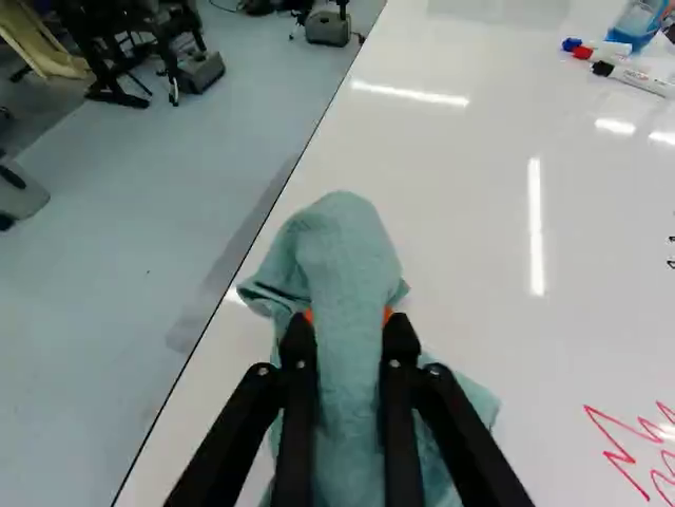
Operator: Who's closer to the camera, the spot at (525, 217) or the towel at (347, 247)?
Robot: The closer one is the towel at (347, 247).
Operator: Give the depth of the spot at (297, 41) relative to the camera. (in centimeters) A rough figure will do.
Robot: It's 222 cm away.
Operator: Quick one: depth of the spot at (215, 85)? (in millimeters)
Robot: 1871 mm, roughly.
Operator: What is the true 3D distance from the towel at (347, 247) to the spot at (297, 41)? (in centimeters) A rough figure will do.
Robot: 290 cm or so.
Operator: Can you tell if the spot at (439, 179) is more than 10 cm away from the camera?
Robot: yes
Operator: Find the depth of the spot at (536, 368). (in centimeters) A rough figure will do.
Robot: Somewhere near 17 cm.
